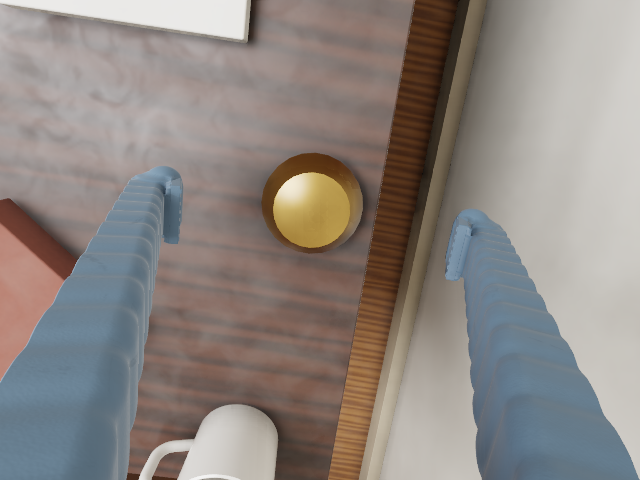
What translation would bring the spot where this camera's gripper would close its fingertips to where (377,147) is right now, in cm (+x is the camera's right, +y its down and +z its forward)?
(5.2, -6.6, 6.2)

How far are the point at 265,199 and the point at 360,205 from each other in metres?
0.08

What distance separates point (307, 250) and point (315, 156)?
0.08 m

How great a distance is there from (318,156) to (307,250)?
0.269ft

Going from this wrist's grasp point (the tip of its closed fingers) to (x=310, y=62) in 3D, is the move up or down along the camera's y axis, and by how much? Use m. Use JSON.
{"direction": "up", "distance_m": 0.132}

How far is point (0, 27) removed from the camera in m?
0.34

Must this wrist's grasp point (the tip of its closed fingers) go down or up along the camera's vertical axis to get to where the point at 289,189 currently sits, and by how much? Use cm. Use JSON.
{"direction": "up", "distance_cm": 2.6}

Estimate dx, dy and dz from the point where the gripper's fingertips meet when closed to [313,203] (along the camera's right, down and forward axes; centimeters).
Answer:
(-0.4, -1.4, 3.3)

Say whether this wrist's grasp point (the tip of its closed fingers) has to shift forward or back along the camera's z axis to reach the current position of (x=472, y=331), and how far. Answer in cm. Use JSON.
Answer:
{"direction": "back", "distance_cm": 13.3}

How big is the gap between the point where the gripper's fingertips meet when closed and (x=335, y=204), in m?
0.04

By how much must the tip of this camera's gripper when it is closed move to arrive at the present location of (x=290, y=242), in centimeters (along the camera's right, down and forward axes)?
(-2.4, 1.7, 5.3)

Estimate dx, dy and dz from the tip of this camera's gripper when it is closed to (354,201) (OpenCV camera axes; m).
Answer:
(0.031, -0.018, 0.048)

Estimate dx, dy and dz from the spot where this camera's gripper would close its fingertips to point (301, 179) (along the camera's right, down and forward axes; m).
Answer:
(-0.013, -0.034, 0.033)

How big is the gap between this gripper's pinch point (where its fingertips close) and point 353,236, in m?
0.09

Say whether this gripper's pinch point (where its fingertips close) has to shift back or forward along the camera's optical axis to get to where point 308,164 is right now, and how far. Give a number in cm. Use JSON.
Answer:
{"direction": "forward", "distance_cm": 4.1}

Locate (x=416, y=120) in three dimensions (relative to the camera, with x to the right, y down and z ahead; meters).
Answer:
(0.257, -0.319, 1.107)

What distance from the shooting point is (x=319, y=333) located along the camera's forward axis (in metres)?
0.42

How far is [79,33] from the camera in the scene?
33.9 cm

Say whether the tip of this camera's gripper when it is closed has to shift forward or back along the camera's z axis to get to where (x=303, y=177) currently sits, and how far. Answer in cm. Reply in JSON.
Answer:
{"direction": "forward", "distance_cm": 3.3}

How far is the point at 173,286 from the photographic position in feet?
1.32
